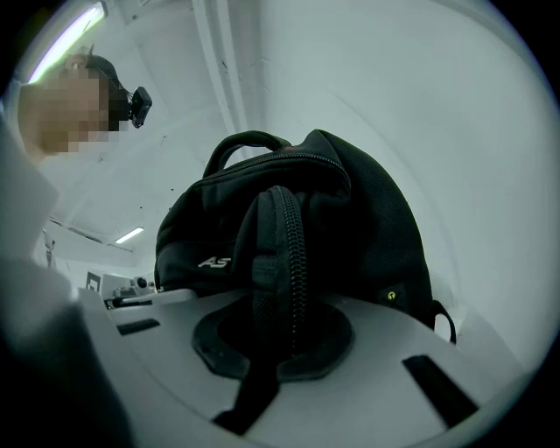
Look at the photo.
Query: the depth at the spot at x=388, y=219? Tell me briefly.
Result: Close to 0.3ft.
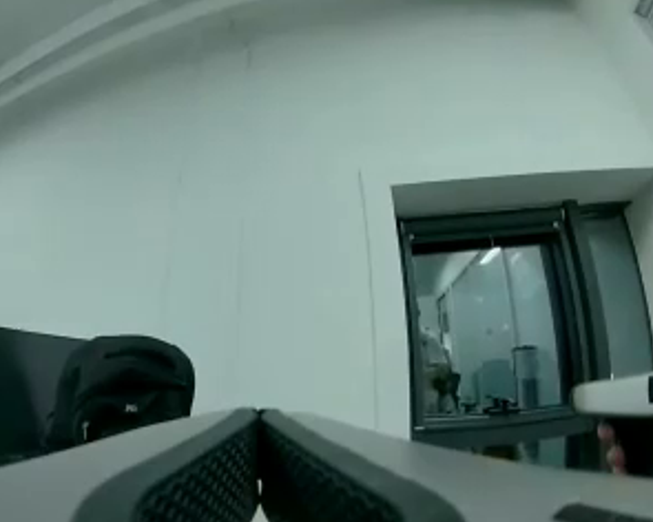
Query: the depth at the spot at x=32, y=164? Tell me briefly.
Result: Close to 5.3ft.
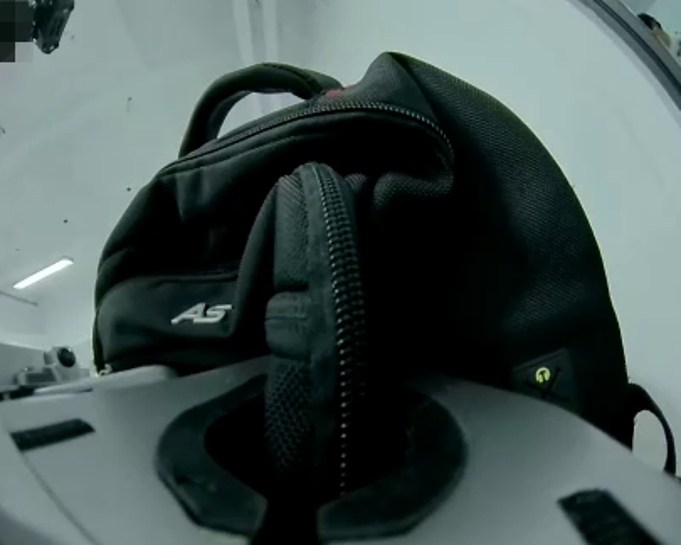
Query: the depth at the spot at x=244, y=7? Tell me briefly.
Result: Close to 2.9ft.
